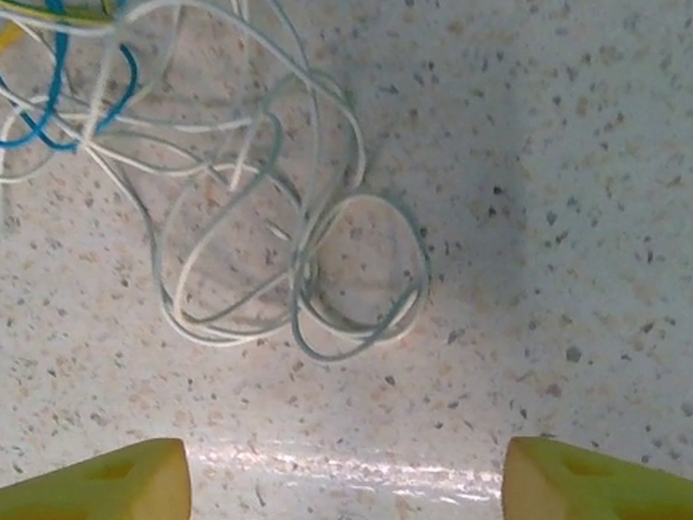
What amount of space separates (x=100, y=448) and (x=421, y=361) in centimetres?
10.5

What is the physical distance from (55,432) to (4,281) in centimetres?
5.1

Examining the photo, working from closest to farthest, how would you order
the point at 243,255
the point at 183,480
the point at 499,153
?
the point at 183,480 → the point at 499,153 → the point at 243,255

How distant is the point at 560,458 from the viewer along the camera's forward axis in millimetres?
83

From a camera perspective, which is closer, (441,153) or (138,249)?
(441,153)

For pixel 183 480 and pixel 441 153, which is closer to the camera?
pixel 183 480

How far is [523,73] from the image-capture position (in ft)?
0.498

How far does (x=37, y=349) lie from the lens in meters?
0.197

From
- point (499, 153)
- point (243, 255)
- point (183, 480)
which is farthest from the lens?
point (243, 255)

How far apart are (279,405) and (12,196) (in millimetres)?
108

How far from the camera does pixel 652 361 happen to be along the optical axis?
149 millimetres

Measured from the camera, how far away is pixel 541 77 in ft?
0.495

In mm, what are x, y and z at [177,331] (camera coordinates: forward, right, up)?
(183, -49, -21)

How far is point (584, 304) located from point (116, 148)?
13.7 cm

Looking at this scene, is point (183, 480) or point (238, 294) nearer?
point (183, 480)

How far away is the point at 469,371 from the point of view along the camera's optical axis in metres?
0.161

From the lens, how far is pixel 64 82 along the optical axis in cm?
18.6

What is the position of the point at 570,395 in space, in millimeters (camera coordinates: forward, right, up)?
(155, 55, -33)

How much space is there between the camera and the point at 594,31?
0.481 feet

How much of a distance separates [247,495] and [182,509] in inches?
3.69

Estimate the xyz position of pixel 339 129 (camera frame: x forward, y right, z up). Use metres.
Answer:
(0.165, -0.002, 0.035)

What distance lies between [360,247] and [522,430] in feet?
0.202

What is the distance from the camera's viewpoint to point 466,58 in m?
0.155
